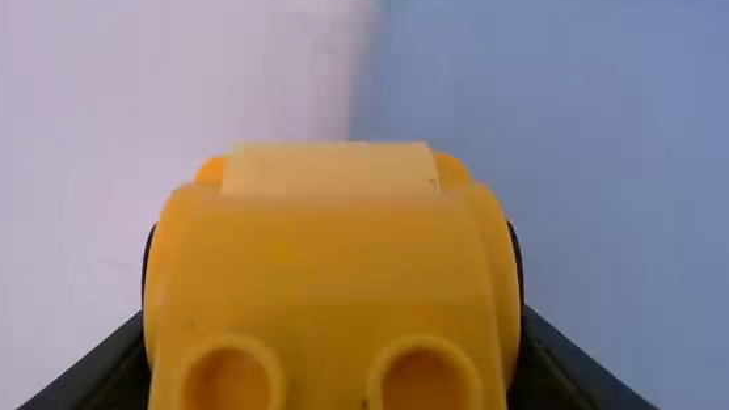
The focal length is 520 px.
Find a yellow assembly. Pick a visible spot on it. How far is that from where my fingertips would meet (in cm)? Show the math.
Where the fingertips would meet: pixel (333, 332), depth ≈ 9.5 cm
Yellow assembly: pixel (332, 288), depth ≈ 6.4 cm
Forward = object depth − fingertip depth = 6.4 − 9.5 = -3.1 cm
Right of the fingertips ≈ 0.0 cm
Down from the fingertips ≈ -1.7 cm
Distance = √(forward² + right² + down²) = √((-3.1)² + 0.0² + (-1.7)²) = 3.5 cm
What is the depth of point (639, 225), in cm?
18.9
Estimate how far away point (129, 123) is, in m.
0.187
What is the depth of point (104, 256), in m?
0.179
